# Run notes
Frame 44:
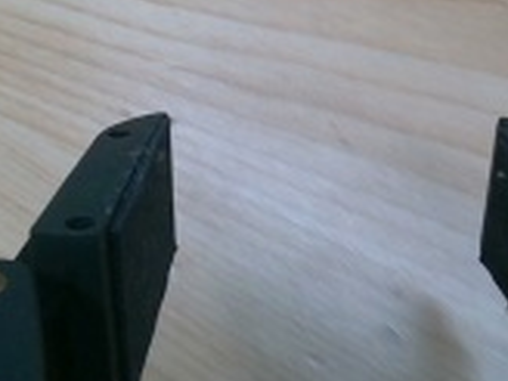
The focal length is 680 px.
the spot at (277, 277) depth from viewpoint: 12.6cm
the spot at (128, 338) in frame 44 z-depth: 7.6cm
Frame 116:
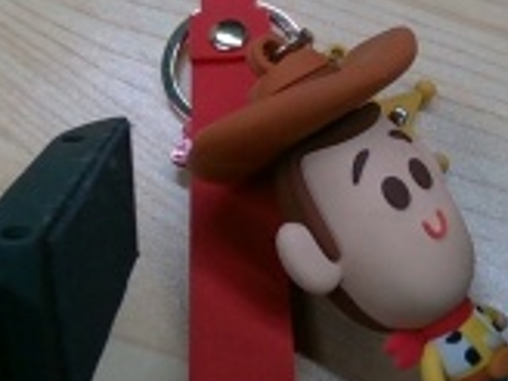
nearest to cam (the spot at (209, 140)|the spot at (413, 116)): The spot at (209, 140)
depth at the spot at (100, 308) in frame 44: 7.3cm
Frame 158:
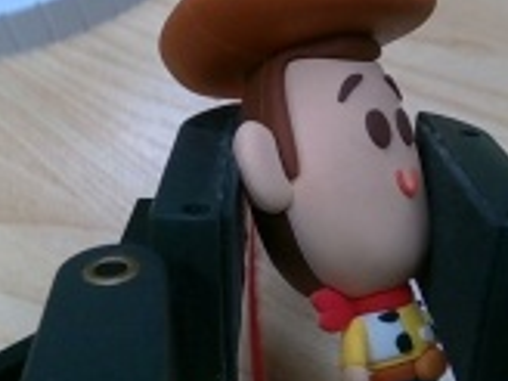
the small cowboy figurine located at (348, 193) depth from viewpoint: 8.8cm
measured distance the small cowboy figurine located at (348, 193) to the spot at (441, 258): 1.5cm
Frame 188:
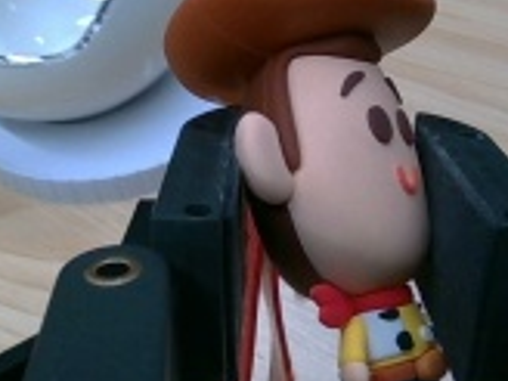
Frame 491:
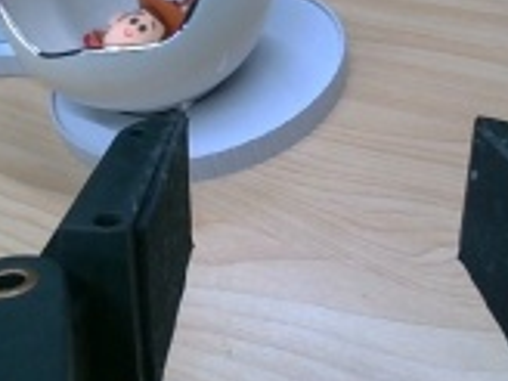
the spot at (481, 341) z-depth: 24.2cm
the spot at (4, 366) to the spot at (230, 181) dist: 26.5cm
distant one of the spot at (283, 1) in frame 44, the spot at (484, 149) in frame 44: The spot at (283, 1) in frame 44
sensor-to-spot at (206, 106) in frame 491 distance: 34.4cm
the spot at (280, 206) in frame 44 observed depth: 13.4cm
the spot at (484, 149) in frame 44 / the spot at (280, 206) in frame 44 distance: 4.4cm
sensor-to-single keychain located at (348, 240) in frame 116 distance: 9.5cm
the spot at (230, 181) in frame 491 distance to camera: 32.3cm
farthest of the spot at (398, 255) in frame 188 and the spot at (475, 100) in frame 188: The spot at (475, 100) in frame 188
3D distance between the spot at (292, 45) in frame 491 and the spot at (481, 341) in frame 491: 19.5cm
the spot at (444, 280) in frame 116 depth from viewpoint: 9.7cm
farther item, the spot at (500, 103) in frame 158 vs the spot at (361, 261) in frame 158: The spot at (500, 103) in frame 158
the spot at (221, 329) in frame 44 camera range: 12.2cm
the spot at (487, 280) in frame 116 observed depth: 11.9cm
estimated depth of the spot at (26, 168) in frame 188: 30.4cm
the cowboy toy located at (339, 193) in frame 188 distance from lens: 8.9cm
